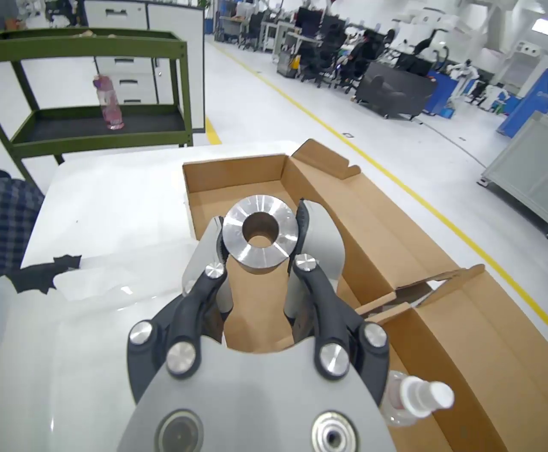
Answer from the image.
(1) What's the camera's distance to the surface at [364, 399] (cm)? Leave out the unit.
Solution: 5.0
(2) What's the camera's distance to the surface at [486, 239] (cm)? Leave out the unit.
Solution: 142.8
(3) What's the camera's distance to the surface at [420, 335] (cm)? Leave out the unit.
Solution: 22.9
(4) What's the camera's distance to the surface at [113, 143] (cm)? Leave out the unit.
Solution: 77.1
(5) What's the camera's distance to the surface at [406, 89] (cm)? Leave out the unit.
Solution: 270.7
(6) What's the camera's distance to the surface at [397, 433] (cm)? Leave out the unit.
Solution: 20.4
